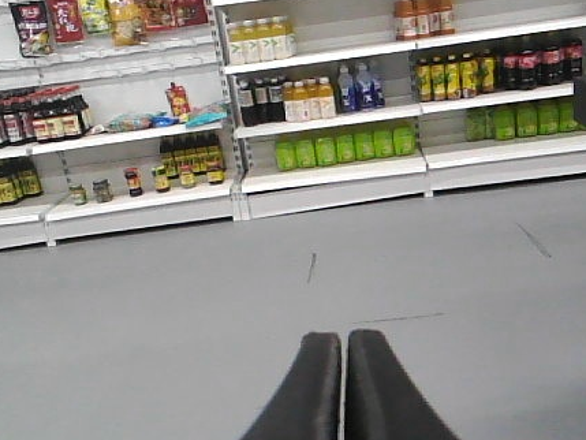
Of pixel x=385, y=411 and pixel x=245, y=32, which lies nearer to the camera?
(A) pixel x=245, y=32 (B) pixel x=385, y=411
(B)
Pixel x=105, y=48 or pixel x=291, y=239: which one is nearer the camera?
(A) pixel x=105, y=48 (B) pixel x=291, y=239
(B)
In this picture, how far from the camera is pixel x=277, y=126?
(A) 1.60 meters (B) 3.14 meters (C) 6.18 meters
(B)
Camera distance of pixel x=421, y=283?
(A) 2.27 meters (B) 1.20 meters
(A)
